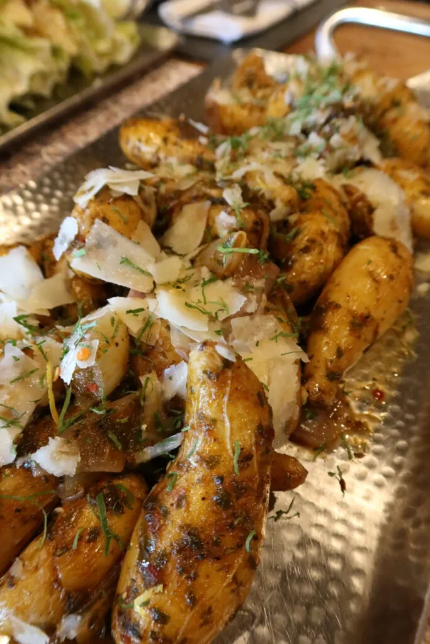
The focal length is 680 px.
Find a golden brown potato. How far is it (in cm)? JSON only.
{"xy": [356, 311], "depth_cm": 23.9}
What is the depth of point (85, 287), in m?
0.236
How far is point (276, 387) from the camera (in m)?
0.213
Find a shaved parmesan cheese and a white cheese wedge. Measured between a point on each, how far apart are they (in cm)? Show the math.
Shaved parmesan cheese: at (271, 364), depth ~ 21.5 cm
White cheese wedge: at (114, 259), depth ~ 22.7 cm
Difference across the image ~ 6.2 cm
Depth difference = 22.7 - 21.5 = 1.2 cm
Distance = sqrt(difference across the image**2 + depth difference**2) = sqrt(6.2**2 + 1.2**2) = 6.3 cm
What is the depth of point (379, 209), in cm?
27.0
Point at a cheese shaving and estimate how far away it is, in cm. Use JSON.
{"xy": [111, 181], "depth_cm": 24.0}
